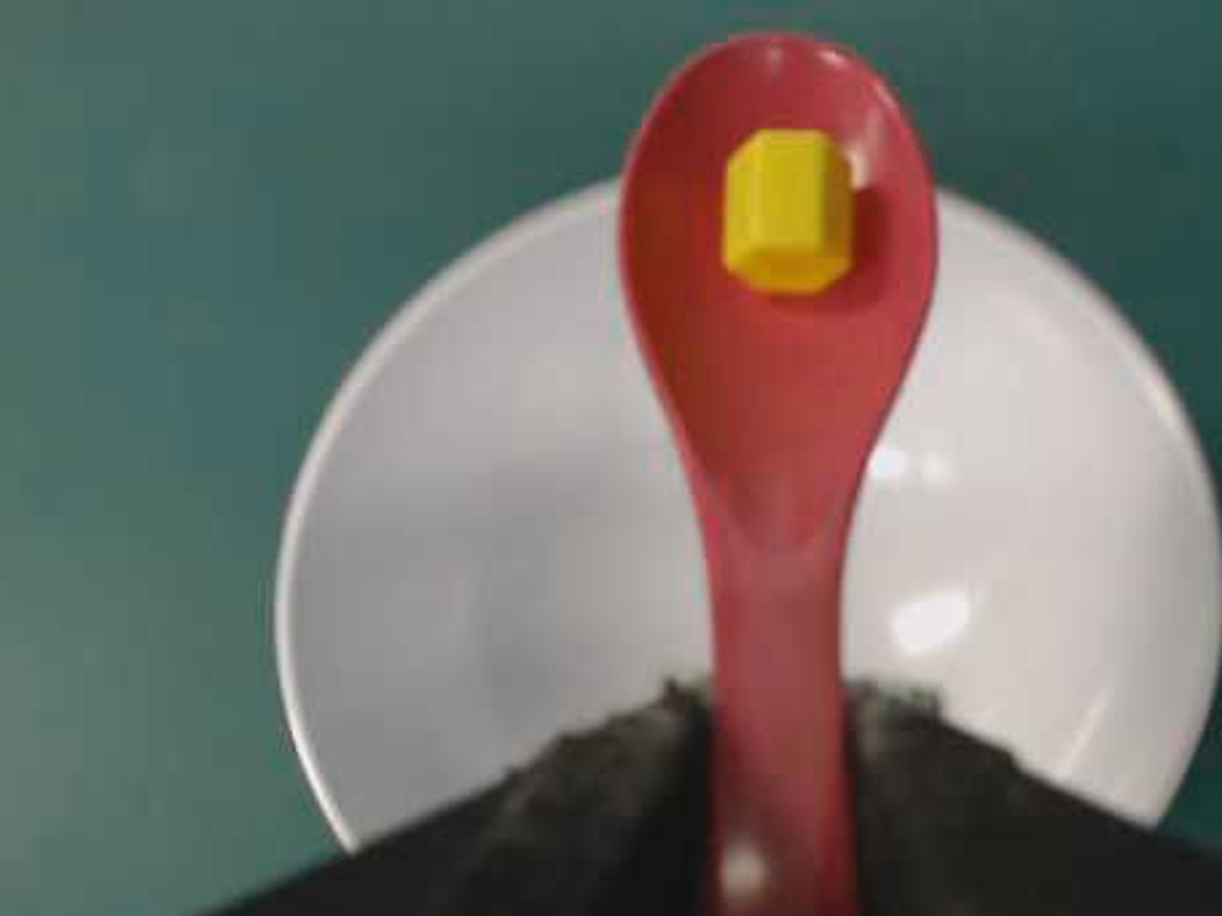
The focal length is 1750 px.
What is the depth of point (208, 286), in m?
0.38
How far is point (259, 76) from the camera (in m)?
0.40
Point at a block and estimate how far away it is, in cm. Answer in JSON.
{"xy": [782, 213], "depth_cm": 15.6}
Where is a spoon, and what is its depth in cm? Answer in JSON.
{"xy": [780, 514], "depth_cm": 15.7}
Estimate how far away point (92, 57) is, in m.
0.40
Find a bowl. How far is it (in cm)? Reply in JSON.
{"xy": [495, 565], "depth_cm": 32.1}
